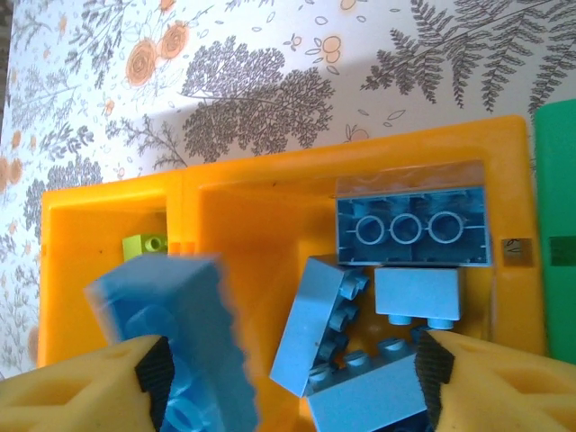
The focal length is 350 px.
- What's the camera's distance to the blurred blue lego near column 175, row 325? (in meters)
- Approx. 0.10 meters.
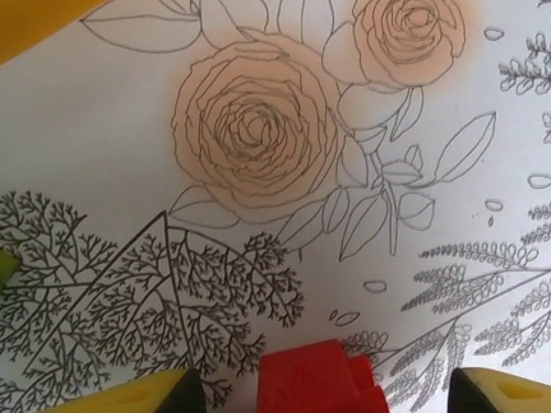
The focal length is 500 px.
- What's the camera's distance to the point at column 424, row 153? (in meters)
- Approx. 0.11 meters.
